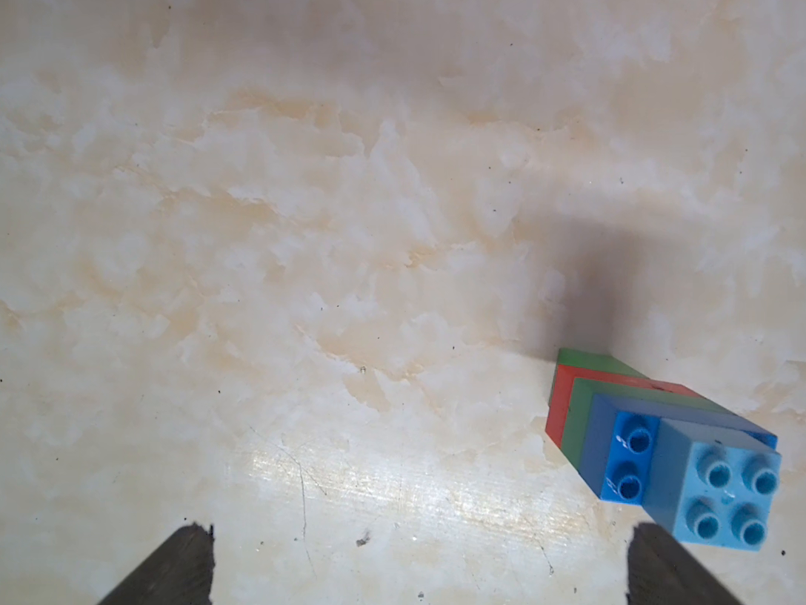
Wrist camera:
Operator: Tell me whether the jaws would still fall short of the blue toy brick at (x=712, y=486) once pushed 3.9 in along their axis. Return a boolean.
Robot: False
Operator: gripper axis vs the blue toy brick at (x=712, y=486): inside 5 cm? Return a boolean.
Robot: False
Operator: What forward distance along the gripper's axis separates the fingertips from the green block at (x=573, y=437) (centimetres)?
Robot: About 9.3 cm
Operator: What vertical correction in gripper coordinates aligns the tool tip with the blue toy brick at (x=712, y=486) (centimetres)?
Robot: Down by 3.5 cm
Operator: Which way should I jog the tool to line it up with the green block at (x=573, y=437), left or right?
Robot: Right
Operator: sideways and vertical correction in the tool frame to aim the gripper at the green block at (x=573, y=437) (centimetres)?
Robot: Right by 6.7 cm, then down by 5.8 cm
